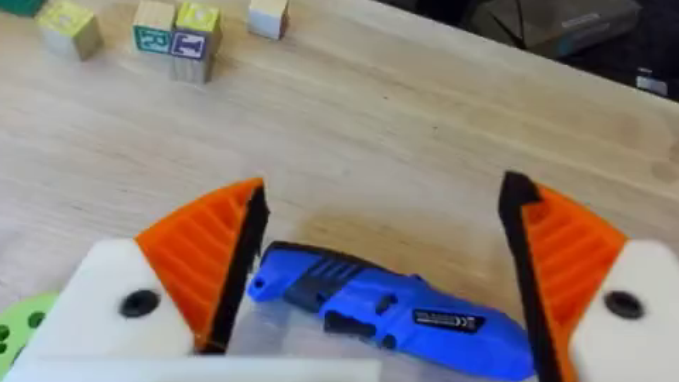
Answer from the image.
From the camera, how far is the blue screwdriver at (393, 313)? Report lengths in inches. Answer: I'd estimate 13.2in.
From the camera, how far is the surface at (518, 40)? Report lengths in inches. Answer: I'd estimate 62.5in.
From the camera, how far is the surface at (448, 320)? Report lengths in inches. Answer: I'd estimate 13.1in.
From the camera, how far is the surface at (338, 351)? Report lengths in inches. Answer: I'd estimate 14.0in.
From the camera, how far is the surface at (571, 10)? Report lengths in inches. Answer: I'd estimate 66.7in.
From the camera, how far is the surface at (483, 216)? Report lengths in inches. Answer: I'd estimate 16.7in.
